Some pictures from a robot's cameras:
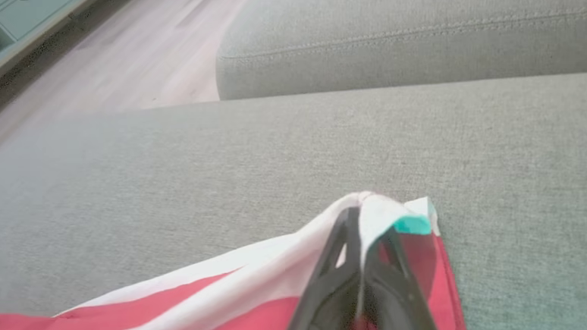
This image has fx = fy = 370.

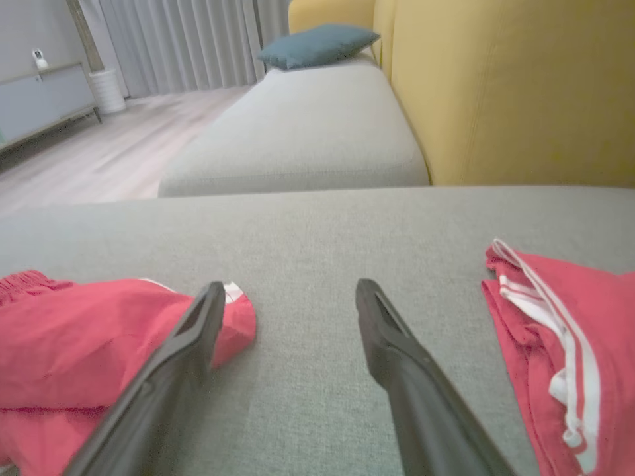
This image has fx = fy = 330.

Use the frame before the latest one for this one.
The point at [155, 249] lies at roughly 231 mm from the camera.
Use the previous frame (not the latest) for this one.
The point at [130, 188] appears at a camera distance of 297 mm.
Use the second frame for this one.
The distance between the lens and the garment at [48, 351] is 162 mm.
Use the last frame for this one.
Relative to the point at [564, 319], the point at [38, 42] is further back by 2297 mm.
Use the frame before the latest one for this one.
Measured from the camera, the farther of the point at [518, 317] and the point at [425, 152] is the point at [425, 152].
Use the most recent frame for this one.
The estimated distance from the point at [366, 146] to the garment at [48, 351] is 600 mm.
